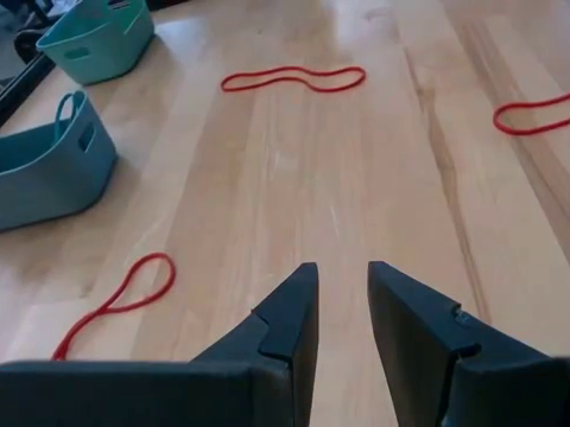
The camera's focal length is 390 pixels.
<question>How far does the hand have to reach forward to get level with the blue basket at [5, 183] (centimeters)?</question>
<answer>Looks like 16.8 cm.</answer>
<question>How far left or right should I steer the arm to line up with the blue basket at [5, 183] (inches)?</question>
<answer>8.9 in left, more or less.</answer>
